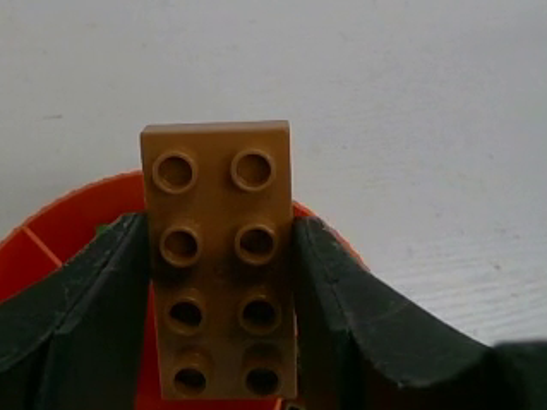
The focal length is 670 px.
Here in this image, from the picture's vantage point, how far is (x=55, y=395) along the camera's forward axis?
0.076 m

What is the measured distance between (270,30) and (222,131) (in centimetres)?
26.4

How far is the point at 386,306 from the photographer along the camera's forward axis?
0.307ft

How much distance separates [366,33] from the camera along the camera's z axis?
395 mm

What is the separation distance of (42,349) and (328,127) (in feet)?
0.977

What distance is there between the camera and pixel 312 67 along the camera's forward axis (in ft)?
1.247

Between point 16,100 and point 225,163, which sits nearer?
point 225,163

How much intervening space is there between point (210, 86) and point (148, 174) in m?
0.233

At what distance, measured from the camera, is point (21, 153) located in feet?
1.101

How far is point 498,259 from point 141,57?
0.218 meters

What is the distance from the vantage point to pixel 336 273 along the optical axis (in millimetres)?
106

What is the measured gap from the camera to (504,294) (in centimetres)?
33.5

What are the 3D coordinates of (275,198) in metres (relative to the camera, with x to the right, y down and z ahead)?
(0.000, -0.002, 0.143)

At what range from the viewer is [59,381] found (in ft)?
0.256

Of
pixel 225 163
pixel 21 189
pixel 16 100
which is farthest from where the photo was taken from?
pixel 16 100

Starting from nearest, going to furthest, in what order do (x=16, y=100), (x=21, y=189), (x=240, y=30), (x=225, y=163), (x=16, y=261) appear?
(x=225, y=163) < (x=16, y=261) < (x=21, y=189) < (x=16, y=100) < (x=240, y=30)

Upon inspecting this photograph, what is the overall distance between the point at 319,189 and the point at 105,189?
0.457 ft

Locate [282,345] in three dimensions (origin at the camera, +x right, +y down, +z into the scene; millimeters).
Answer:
(2, 31, 152)

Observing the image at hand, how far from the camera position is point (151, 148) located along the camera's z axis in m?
0.140

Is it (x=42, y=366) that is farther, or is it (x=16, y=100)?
(x=16, y=100)

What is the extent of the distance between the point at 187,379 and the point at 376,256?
0.634 ft

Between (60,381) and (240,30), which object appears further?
(240,30)

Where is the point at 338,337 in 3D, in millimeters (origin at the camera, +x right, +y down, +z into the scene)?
(8, 16, 82)
